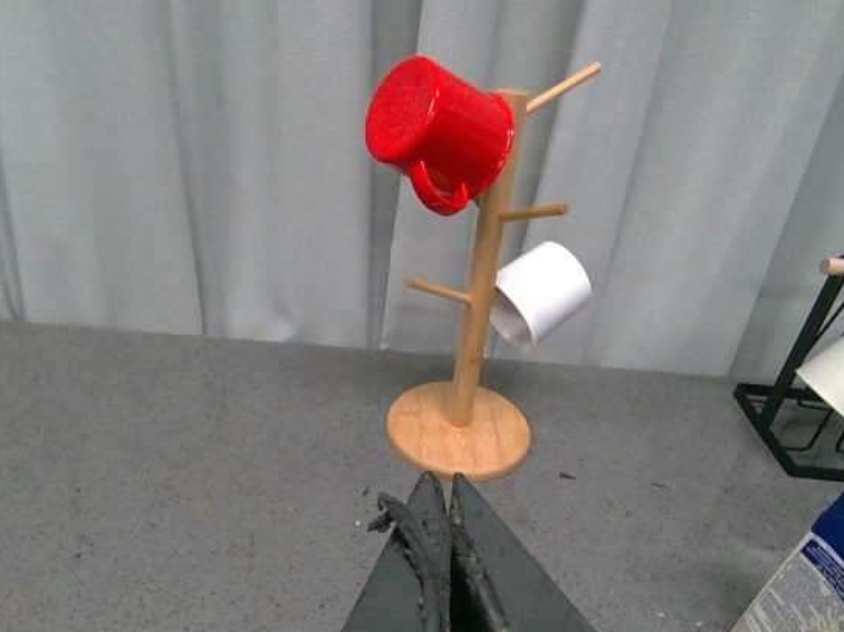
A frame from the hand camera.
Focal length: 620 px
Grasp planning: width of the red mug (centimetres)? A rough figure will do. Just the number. 9
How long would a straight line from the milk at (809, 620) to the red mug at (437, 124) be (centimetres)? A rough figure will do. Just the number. 35
